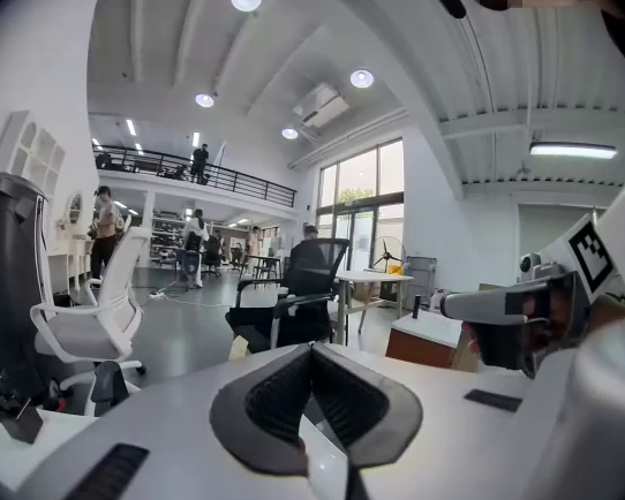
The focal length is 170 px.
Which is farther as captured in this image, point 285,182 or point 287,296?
point 285,182

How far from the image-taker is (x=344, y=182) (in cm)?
550.1

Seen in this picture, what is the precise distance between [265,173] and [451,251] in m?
6.23

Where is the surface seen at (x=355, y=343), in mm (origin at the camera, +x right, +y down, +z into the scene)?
(462, 994, 1672)

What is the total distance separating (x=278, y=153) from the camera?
6.29m

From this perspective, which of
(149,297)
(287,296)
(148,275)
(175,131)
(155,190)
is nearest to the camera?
(287,296)

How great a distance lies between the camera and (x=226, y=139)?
5.21m

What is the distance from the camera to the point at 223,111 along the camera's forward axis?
4.70 m

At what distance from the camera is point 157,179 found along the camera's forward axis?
3.76 meters

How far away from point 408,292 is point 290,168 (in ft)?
19.95

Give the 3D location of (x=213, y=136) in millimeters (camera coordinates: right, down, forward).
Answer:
(-3378, -3985, 5005)

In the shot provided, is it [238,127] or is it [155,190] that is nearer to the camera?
[155,190]

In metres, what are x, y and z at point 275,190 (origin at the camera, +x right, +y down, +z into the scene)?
(-1.420, -2.277, 6.418)

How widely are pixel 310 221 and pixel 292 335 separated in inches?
220.11

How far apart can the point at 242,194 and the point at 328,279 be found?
558.7cm

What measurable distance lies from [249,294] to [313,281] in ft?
8.17

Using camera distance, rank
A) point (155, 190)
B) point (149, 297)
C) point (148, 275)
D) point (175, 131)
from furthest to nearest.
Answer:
point (175, 131) → point (155, 190) → point (148, 275) → point (149, 297)

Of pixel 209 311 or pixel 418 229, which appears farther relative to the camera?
pixel 418 229

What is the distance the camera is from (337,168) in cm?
574.9

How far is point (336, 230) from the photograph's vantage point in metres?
5.62

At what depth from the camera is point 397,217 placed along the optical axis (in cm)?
409.1

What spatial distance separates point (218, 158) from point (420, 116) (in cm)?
615.7

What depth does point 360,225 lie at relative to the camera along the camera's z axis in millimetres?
4941
